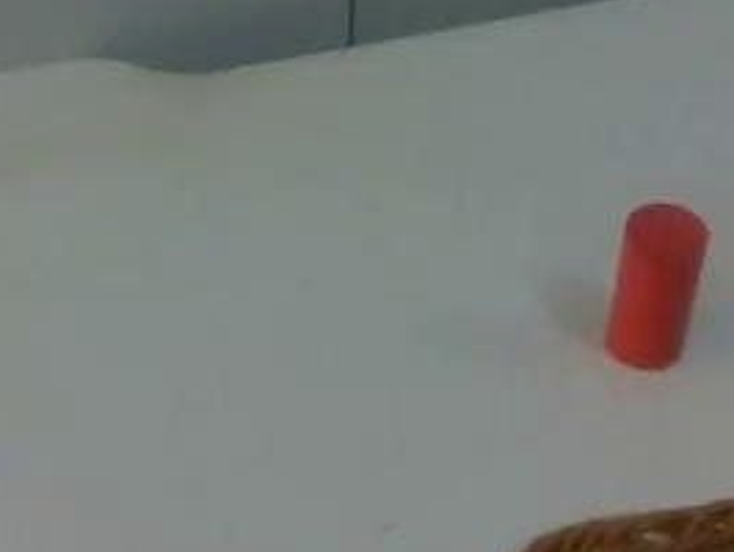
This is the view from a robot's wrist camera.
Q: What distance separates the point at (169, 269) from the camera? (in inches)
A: around 27.1 inches
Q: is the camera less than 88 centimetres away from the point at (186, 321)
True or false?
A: true
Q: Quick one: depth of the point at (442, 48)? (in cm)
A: around 82.3 centimetres
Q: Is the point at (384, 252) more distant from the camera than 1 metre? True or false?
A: false
